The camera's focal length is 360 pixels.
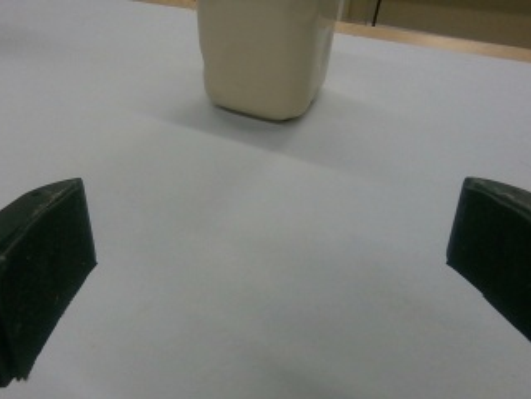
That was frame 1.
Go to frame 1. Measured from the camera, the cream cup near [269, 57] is 23.0 cm away.
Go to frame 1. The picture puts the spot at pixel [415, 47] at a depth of 38.3 cm.
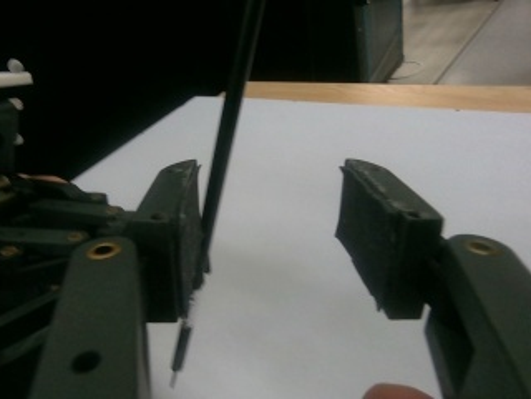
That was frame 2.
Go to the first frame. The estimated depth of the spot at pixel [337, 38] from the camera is 39.6 cm.
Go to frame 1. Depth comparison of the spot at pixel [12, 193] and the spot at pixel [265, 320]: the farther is the spot at pixel [12, 193].
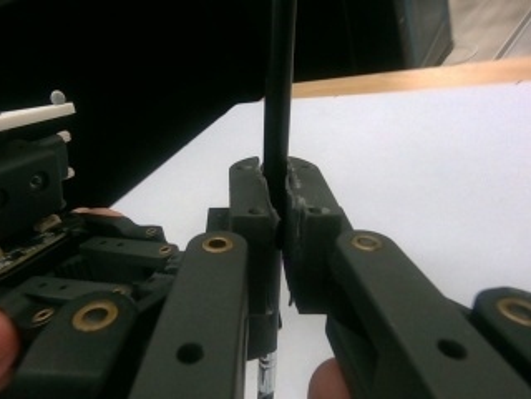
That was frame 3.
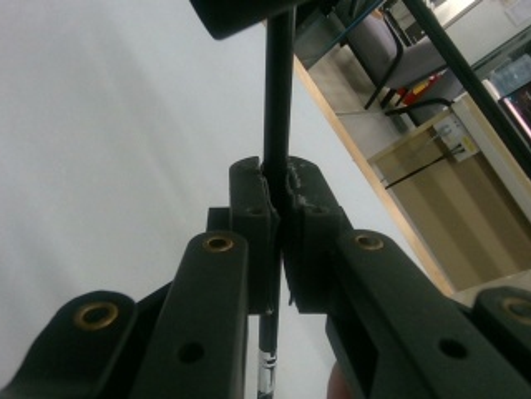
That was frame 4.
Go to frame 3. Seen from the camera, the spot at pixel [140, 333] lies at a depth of 5.9 cm.
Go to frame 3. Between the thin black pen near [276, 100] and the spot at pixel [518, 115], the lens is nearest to the thin black pen near [276, 100].
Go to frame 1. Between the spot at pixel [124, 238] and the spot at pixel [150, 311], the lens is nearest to the spot at pixel [150, 311].
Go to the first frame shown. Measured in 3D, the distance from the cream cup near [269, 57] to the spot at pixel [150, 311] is 16.7 cm.
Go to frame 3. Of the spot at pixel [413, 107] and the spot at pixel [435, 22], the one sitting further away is the spot at pixel [435, 22].
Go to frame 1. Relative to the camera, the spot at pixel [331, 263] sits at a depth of 18.0 cm.
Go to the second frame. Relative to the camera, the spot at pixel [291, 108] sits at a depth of 48.3 cm.
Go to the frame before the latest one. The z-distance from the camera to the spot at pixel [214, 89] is 141.1 cm.
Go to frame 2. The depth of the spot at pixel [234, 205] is 35.1 cm.
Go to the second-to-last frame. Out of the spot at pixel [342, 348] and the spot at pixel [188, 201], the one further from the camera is the spot at pixel [188, 201].
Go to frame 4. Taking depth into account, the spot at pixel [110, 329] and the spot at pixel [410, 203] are 163.9 cm apart.
